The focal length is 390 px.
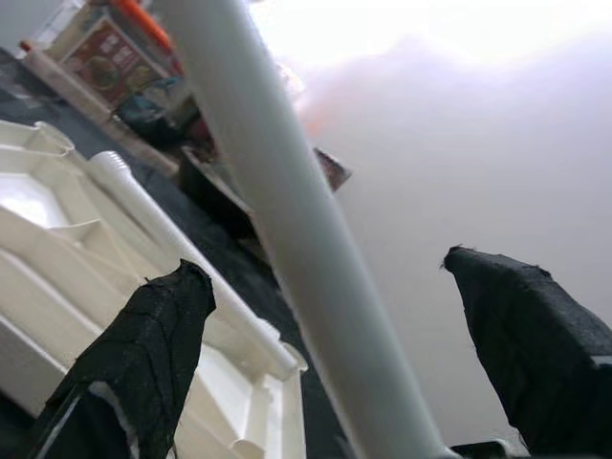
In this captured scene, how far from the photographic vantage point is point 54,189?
467 mm

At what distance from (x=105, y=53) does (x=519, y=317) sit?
1274 mm

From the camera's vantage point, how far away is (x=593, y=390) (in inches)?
2.37

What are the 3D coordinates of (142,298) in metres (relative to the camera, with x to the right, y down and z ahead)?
(-0.034, 0.014, 0.079)

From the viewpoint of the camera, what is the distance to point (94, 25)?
105.3 centimetres

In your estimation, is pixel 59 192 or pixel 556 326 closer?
pixel 556 326

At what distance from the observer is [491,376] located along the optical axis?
8.4 cm

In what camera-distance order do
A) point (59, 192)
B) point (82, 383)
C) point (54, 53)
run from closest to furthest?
1. point (82, 383)
2. point (59, 192)
3. point (54, 53)

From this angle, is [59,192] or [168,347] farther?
[59,192]

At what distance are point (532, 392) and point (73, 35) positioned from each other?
1315 mm

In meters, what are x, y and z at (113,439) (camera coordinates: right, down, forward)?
(-0.031, 0.034, 0.062)

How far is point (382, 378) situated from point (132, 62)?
1240 millimetres

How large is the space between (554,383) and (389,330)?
42 millimetres

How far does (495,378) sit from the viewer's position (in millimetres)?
82

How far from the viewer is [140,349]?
0.066 meters

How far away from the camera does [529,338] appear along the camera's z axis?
0.072m

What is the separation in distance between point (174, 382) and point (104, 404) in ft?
0.067

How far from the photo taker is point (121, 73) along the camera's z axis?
1.100 meters

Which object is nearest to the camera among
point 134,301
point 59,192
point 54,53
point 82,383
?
point 82,383

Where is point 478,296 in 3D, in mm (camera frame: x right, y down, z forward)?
(39, 16, 90)

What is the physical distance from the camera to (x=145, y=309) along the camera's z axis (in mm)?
76

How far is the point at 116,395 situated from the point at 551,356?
0.072m
